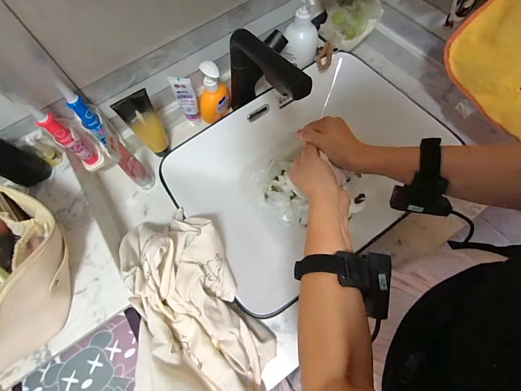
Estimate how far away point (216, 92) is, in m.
0.523
